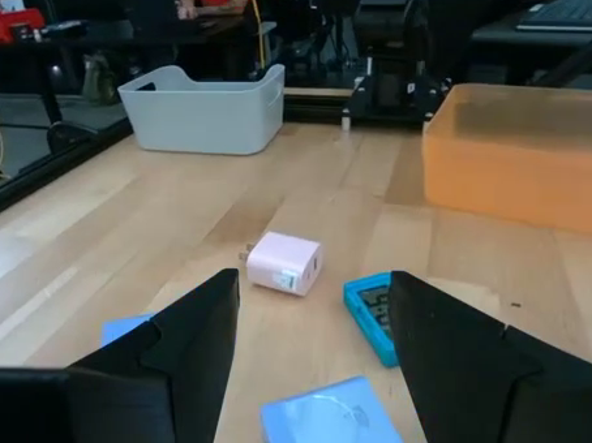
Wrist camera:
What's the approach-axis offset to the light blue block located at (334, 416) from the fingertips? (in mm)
53

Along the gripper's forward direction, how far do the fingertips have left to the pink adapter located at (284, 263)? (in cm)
17.0

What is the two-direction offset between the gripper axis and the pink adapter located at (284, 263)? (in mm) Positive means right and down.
[-2, +78]

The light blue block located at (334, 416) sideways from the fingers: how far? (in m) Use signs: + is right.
+0.018

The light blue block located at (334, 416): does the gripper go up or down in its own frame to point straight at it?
down

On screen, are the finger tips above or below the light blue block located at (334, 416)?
above

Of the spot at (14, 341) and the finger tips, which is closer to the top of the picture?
the finger tips

